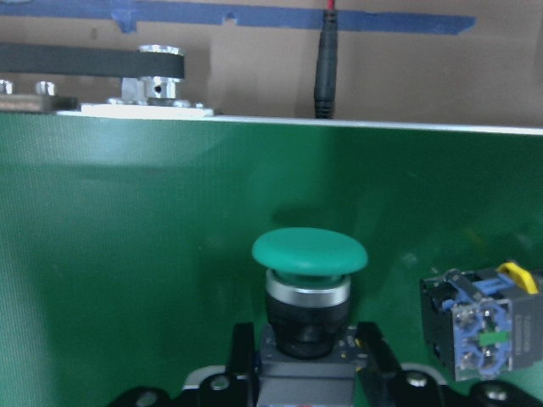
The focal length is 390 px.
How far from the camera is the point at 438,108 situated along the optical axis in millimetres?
227

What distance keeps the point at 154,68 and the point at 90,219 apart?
69 millimetres

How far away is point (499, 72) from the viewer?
0.23 meters

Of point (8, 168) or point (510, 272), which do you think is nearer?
point (8, 168)

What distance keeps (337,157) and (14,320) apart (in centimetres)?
14.3

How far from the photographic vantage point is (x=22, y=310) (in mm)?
155

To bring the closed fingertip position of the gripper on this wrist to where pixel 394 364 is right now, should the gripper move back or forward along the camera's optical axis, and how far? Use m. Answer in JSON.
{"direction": "back", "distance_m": 0.038}

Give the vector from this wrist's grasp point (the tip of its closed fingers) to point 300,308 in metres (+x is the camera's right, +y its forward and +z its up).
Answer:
(-0.004, -0.032, 0.024)

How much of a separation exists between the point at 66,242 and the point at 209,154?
6.4 cm

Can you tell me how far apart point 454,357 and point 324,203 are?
0.256ft

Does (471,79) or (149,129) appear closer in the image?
(149,129)

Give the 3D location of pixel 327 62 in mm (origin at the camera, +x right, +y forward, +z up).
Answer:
(29, 212, 77)

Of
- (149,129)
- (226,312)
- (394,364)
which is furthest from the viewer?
(226,312)

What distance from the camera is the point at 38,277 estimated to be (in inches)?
5.97

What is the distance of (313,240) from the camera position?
141 mm

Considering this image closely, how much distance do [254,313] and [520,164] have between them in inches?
4.96

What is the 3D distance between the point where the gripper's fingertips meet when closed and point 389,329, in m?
0.04

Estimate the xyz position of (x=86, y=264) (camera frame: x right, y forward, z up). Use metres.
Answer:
(-0.072, 0.152, -0.023)

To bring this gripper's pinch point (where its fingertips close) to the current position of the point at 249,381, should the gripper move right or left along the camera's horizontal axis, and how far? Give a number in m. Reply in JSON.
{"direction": "left", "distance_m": 0.020}

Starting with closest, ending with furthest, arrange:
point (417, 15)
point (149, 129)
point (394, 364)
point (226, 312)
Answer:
point (394, 364)
point (149, 129)
point (226, 312)
point (417, 15)

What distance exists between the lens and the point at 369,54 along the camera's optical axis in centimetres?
21.5

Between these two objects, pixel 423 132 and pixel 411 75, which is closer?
pixel 423 132

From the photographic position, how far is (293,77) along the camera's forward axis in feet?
0.70

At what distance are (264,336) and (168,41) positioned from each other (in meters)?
0.15

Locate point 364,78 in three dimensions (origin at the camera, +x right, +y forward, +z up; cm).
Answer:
(5.0, 21.8, 7.0)

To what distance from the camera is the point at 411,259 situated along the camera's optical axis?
16.7cm

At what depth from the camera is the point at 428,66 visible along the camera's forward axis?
22.0cm
